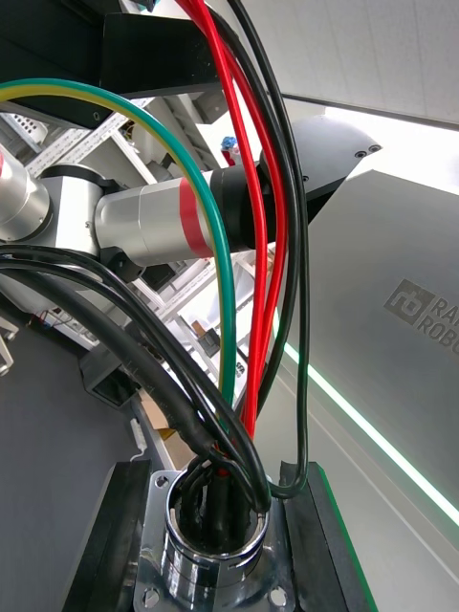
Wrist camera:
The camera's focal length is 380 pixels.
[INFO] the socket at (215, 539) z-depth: 88 mm.
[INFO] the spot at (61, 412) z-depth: 2250 mm.
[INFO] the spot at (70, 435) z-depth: 2156 mm.
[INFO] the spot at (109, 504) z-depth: 93 mm.
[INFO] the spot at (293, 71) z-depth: 2670 mm.
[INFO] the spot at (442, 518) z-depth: 134 mm.
